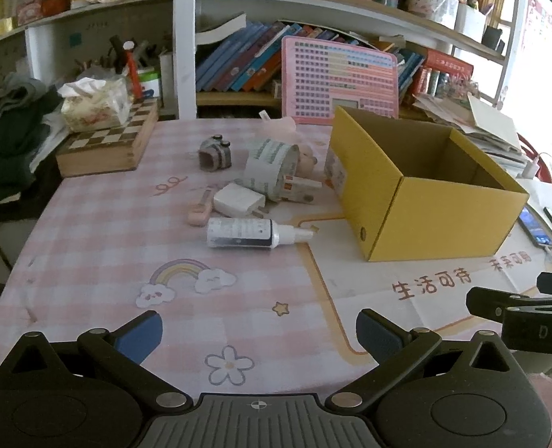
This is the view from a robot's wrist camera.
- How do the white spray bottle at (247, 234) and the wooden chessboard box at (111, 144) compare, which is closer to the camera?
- the white spray bottle
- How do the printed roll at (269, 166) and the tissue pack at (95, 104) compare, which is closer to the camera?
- the printed roll
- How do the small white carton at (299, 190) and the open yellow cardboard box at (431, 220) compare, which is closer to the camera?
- the open yellow cardboard box
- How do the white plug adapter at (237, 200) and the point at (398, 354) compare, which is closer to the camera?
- the point at (398, 354)
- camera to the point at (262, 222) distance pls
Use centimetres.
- 31.8 centimetres
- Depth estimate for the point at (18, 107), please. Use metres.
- 0.386 metres
